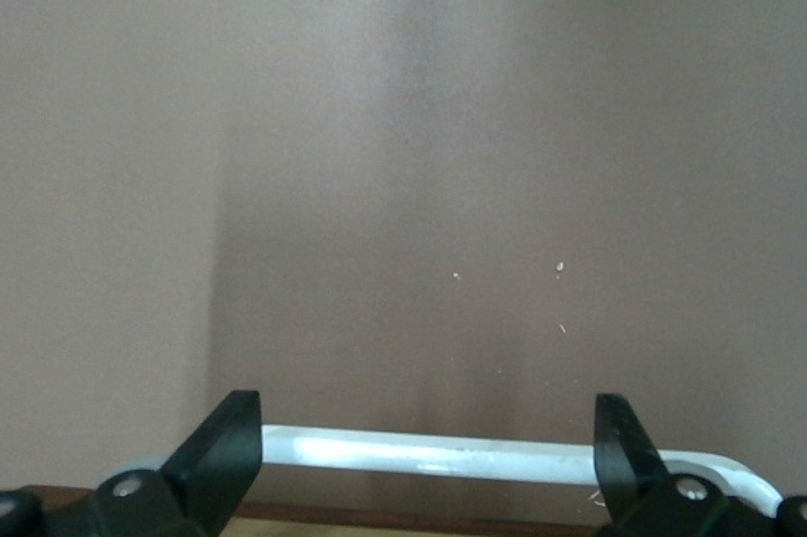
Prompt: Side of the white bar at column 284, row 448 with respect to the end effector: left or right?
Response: left

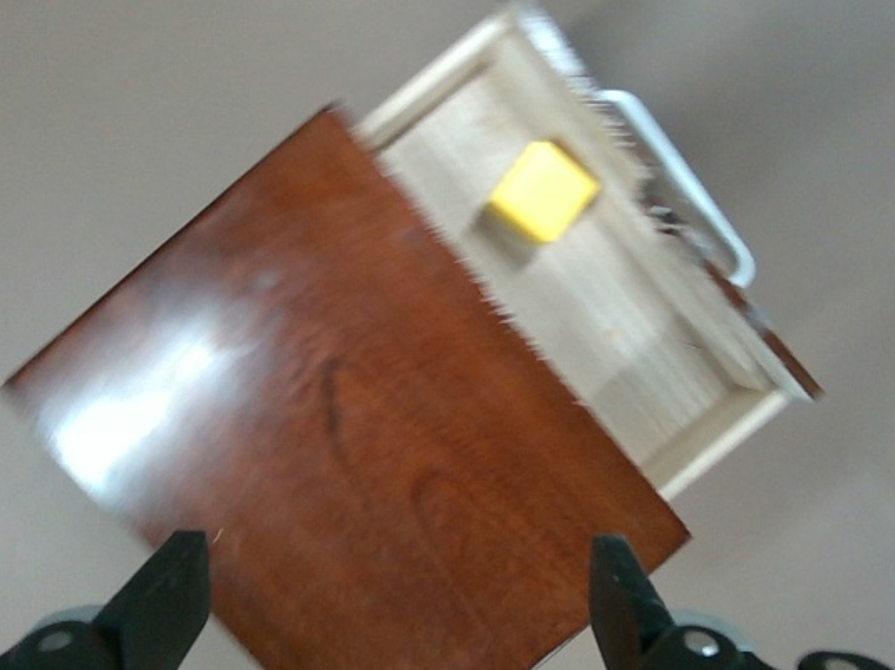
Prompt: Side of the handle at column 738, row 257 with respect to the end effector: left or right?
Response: right

